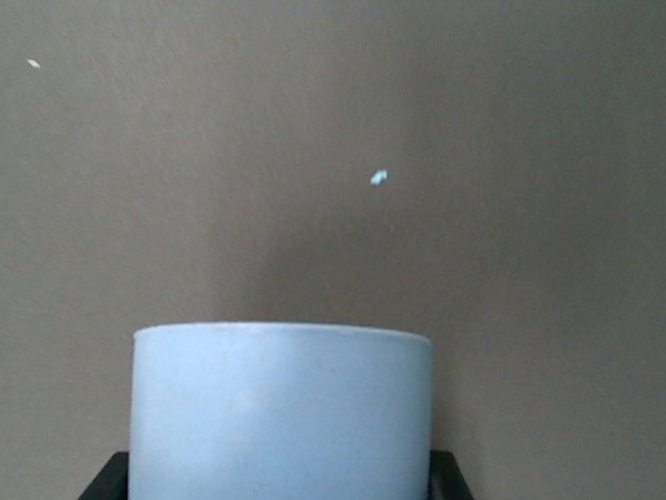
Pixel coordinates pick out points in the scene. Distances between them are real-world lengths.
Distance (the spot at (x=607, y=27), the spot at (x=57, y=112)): 9 in
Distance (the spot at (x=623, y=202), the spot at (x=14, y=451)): 10 in
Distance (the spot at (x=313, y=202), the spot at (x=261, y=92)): 2 in
